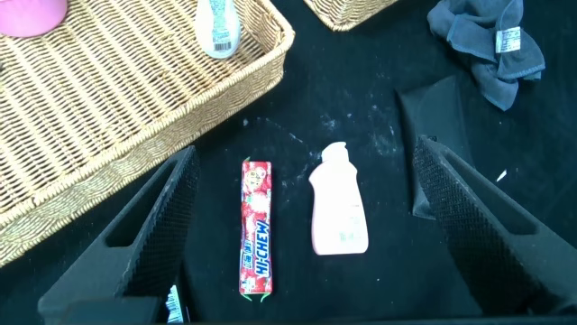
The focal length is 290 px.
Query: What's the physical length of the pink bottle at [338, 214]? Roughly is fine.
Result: The longest visible dimension of the pink bottle at [338, 214] is 12 cm.
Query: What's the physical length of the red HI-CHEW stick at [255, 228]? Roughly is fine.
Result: The longest visible dimension of the red HI-CHEW stick at [255, 228] is 12 cm.
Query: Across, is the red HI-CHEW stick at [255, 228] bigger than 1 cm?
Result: yes
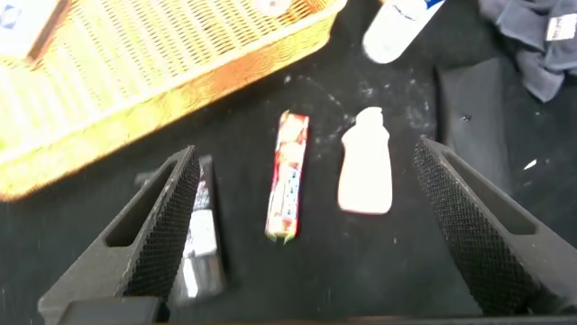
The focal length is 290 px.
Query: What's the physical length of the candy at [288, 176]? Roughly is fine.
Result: The longest visible dimension of the candy at [288, 176] is 13 cm.
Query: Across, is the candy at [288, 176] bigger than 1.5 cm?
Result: yes
